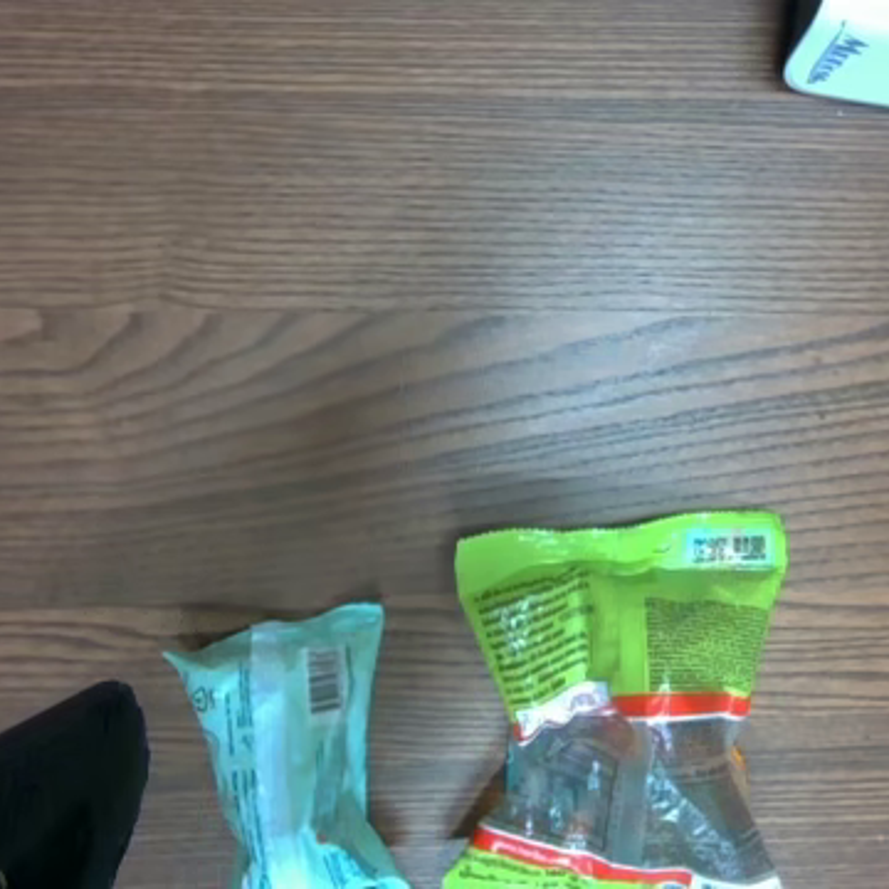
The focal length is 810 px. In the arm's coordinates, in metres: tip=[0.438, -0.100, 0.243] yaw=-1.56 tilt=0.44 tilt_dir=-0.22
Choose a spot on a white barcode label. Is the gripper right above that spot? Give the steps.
White barcode label: at (324, 658)
Going straight down, the gripper lands at: (490, 508)
Gap right in the picture ≈ -0.067 m
Gap up in the picture ≈ -0.057 m
Picture right, in the arm's axes = (cos(yaw), sin(yaw)) = (cos(-1.56), sin(-1.56)) = (0.011, -1.000)
Picture up, in the arm's axes = (-sin(yaw), cos(yaw)) = (1.000, 0.011)
Move = gap right × picture right + gap up × picture up = -0.067 × (0.011, -1.000) + (-0.057) × (1.000, 0.011) = (-0.058, 0.066) m
New position = tip + move = (0.438, -0.100) + (-0.058, 0.066) = (0.380, -0.034) m
Distance to move = √((-0.058)² + 0.066²) = 0.088 m
Lined up (within 0.02 m)? 0.088 ≥ 0.02, so no
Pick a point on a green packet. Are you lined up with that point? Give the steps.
Green packet: at (621, 613)
Going straight down, the gripper lands at: (490, 508)
Gap right in the picture ≈ 0.051 m
Gap up in the picture ≈ -0.039 m
Picture right, in the arm's axes = (cos(yaw), sin(yaw)) = (cos(-1.56), sin(-1.56)) = (0.011, -1.000)
Picture up, in the arm's axes = (-sin(yaw), cos(yaw)) = (1.000, 0.011)
Move = gap right × picture right + gap up × picture up = 0.051 × (0.011, -1.000) + (-0.039) × (1.000, 0.011) = (-0.038, -0.051) m
New position = tip + move = (0.438, -0.100) + (-0.038, -0.051) = (0.400, -0.151) m
Distance to move = √((-0.038)² + (-0.051)²) = 0.064 m
Lined up (within 0.02 m)? 0.064 ≥ 0.02, so no
